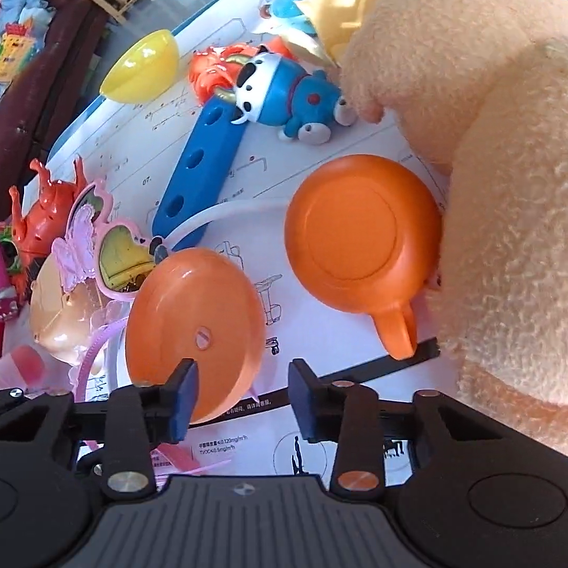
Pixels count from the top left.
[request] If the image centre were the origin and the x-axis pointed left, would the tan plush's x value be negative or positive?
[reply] negative
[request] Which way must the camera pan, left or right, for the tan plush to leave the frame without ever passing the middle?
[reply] left
